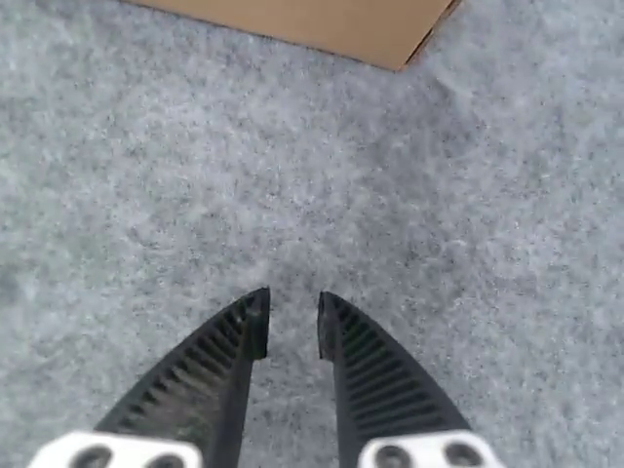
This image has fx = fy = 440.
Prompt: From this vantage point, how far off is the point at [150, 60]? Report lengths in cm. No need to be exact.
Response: 15cm.

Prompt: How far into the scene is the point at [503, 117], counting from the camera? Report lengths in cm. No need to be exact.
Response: 18cm.

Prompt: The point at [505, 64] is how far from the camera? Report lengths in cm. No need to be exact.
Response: 18cm.

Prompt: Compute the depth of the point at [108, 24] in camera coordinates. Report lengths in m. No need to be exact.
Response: 0.15m.

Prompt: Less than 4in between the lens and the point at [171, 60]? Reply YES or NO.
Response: NO.

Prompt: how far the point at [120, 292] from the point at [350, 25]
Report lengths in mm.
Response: 114mm.

